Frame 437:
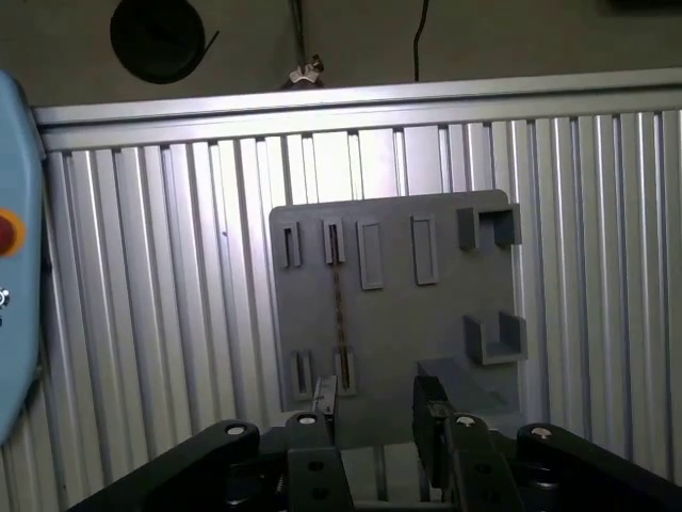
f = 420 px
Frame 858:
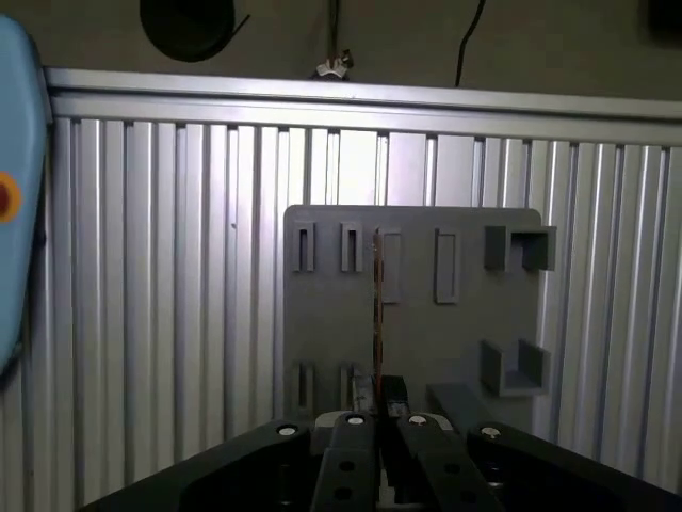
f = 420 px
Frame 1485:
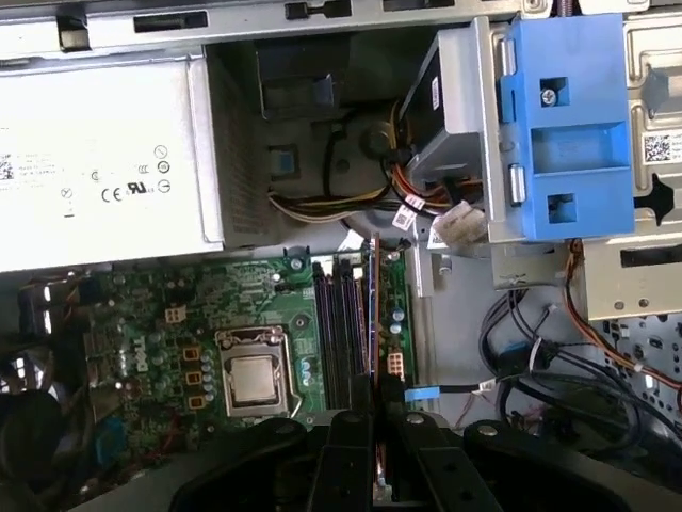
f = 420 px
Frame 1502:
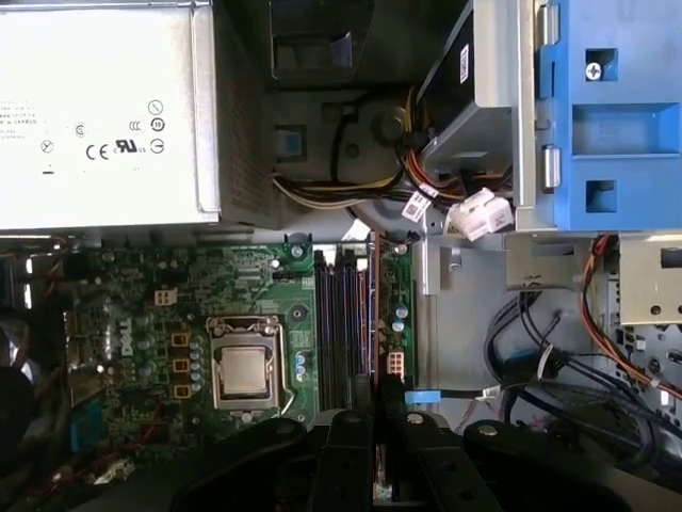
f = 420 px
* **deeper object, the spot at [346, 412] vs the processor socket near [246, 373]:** The processor socket near [246, 373]
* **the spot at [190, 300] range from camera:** 11.6 inches
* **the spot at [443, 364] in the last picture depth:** 12.4 inches
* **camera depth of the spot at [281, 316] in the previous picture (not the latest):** 12.3 inches
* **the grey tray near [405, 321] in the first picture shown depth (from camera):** 14.3 inches
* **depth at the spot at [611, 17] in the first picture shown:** 46.3 inches
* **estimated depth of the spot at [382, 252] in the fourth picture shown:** 11.5 inches
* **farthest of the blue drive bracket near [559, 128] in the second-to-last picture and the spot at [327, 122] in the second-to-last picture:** The spot at [327, 122] in the second-to-last picture
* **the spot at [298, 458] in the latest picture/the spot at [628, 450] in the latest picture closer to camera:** The spot at [298, 458] in the latest picture
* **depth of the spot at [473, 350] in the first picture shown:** 13.8 inches
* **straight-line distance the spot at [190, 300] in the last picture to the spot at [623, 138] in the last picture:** 10.3 inches
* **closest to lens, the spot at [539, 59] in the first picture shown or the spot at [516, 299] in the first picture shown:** The spot at [516, 299] in the first picture shown
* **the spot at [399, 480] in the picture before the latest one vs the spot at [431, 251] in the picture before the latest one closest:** The spot at [399, 480] in the picture before the latest one
